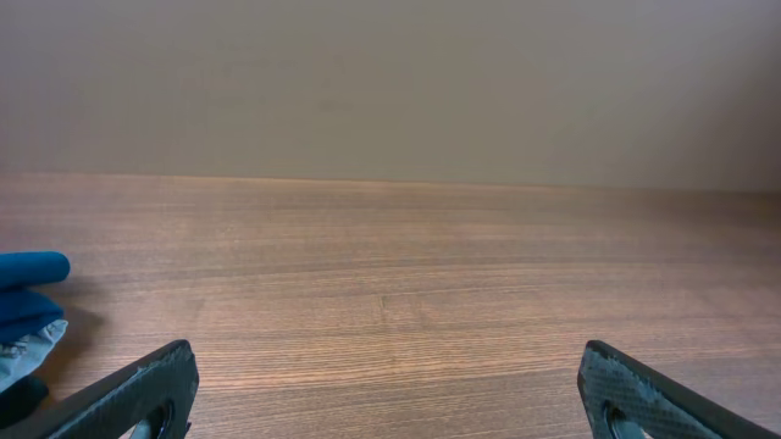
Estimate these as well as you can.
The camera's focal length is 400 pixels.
<question>Which way is the cloth located at (22, 354) from the gripper, left or right?
A. right B. left</question>
<answer>B.</answer>
<question>What's the approach distance from the fingertips to the cloth located at (22, 354)?
A. 7.7 inches B. 12.0 inches C. 5.0 inches D. 3.2 inches</question>
<answer>C.</answer>
